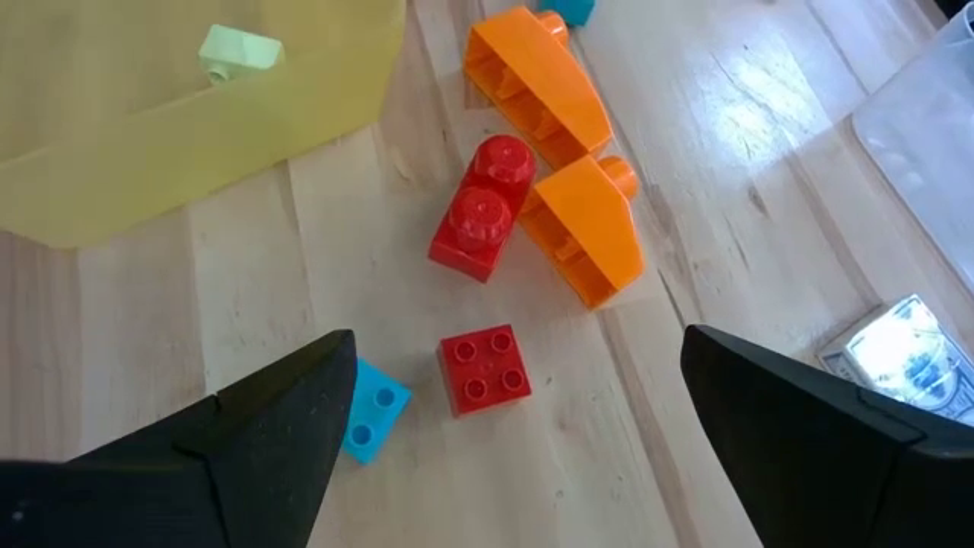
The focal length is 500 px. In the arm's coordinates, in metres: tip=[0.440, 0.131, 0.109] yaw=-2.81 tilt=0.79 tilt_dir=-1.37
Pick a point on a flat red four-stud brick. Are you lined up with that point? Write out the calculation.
Flat red four-stud brick: at (486, 367)
Going straight down, the gripper lands at: (474, 423)
Offset right in the picture ≈ 0.003 m
Offset up in the picture ≈ 0.020 m
Picture right, in the arm's axes = (cos(yaw), sin(yaw)) = (cos(-2.81), sin(-2.81)) = (-0.946, -0.326)
Picture up, in the arm's axes = (-sin(yaw), cos(yaw)) = (0.326, -0.946)
Move = offset right · picture right + offset up · picture up = 0.003 · (-0.946, -0.326) + 0.020 · (0.326, -0.946) = (0.004, -0.020) m
Target = tip + move = (0.440, 0.131) + (0.004, -0.020) = (0.444, 0.111) m
Length of the move = √(0.004² + (-0.020)²) = 0.02040 m
Lined up (within 0.02 m)? 0.02040 ≥ 0.02, so no
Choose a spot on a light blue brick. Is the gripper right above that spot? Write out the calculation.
Light blue brick: at (370, 411)
Going straight down, the gripper lands at: (474, 423)
Offset right in the picture ≈ -0.042 m
Offset up in the picture ≈ 0.001 m
Picture right, in the arm's axes = (cos(yaw), sin(yaw)) = (cos(-2.81), sin(-2.81)) = (-0.946, -0.326)
Picture up, in the arm's axes = (-sin(yaw), cos(yaw)) = (0.326, -0.946)
Move = offset right · picture right + offset up · picture up = -0.042 · (-0.946, -0.326) + 0.001 · (0.326, -0.946) = (0.040, 0.013) m
Target = tip + move = (0.440, 0.131) + (0.040, 0.013) = (0.480, 0.144) m
Length of the move = √(0.040² + 0.013²) = 0.042 m
Lined up (within 0.02 m)? 0.042 ≥ 0.02, so no
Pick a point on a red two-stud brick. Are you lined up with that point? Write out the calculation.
Red two-stud brick: at (480, 209)
Going straight down, the gripper lands at: (474, 423)
Offset right in the picture ≈ -0.002 m
Offset up in the picture ≈ 0.084 m
Picture right, in the arm's axes = (cos(yaw), sin(yaw)) = (cos(-2.81), sin(-2.81)) = (-0.946, -0.326)
Picture up, in the arm's axes = (-sin(yaw), cos(yaw)) = (0.326, -0.946)
Move = offset right · picture right + offset up · picture up = -0.002 · (-0.946, -0.326) + 0.084 · (0.326, -0.946) = (0.029, -0.079) m
Target = tip + move = (0.440, 0.131) + (0.029, -0.079) = (0.469, 0.052) m
Length of the move = √(0.029² + (-0.079)²) = 0.084 m
Lined up (within 0.02 m)? 0.084 ≥ 0.02, so no
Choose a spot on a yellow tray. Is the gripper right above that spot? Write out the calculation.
Yellow tray: at (181, 145)
Going straight down, the gripper lands at: (474, 423)
Offset right in the picture ≈ -0.121 m
Offset up in the picture ≈ 0.096 m
Picture right, in the arm's axes = (cos(yaw), sin(yaw)) = (cos(-2.81), sin(-2.81)) = (-0.946, -0.326)
Picture up, in the arm's axes = (-sin(yaw), cos(yaw)) = (0.326, -0.946)
Move = offset right · picture right + offset up · picture up = -0.121 · (-0.946, -0.326) + 0.096 · (0.326, -0.946) = (0.146, -0.051) m
Target = tip + move = (0.440, 0.131) + (0.146, -0.051) = (0.586, 0.080) m
Length of the move = √(0.146² + (-0.051)²) = 0.155 m
Lined up (within 0.02 m)? 0.155 ≥ 0.02, so no
